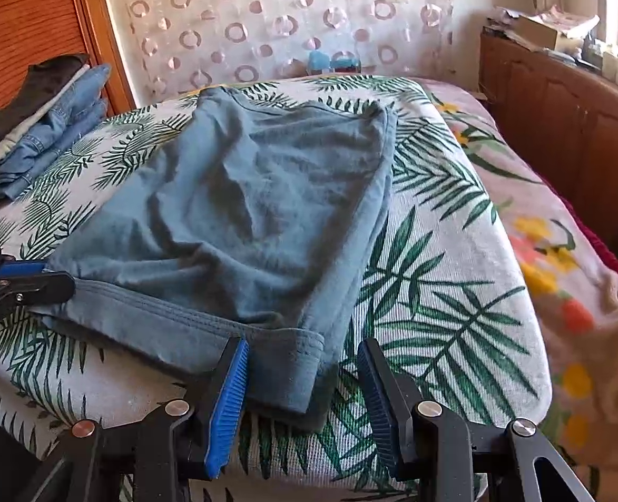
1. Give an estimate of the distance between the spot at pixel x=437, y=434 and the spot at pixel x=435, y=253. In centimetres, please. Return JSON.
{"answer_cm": 12.7}
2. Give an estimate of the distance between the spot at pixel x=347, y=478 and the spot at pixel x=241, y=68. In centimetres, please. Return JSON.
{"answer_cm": 228.1}
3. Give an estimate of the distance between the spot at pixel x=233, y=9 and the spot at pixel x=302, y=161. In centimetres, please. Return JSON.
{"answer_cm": 206.8}
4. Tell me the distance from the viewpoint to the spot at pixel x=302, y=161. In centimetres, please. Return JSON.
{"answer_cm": 23.8}
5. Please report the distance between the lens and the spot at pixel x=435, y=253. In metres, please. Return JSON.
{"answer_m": 0.178}
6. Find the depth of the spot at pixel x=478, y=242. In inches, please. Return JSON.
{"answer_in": 7.1}
